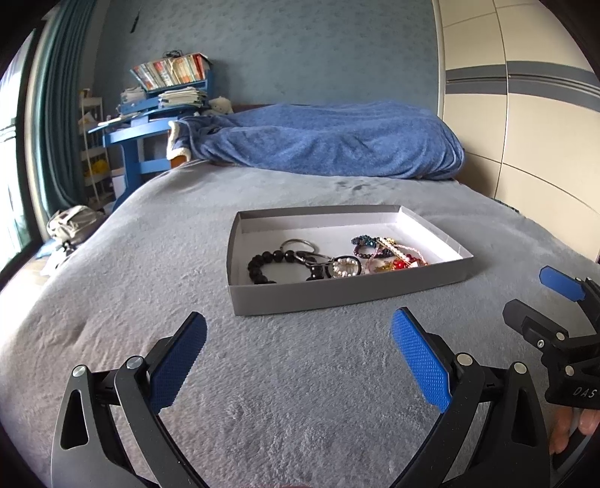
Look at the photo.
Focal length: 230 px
The point at (x=289, y=279) vs the point at (x=226, y=315), which is nearer the lens?

point at (x=226, y=315)

What depth would a depth sensor at the camera report for the point at (x=233, y=304) in centimeters? Digits only.

19.3

What's the extra depth of the point at (x=208, y=230) beyond the point at (x=113, y=303) in centimeters? Digits only.

17.7

How far is the point at (x=110, y=208) from where the picture was taken in centimeters? Digits only.

134.6

What distance separates the point at (x=138, y=299) from the camera in centimeters? Digits only.

20.5

Quick check: how far is the point at (x=110, y=208) from the point at (x=138, y=299) in centimeters? Digits only.

178.4

what is distance between the point at (x=233, y=304) and the point at (x=226, y=315)
(in centimeters) Digits only.

2.1

What's the 3D distance the point at (x=113, y=303) to the point at (x=208, y=230) in centimeters? Digits only.

20.7

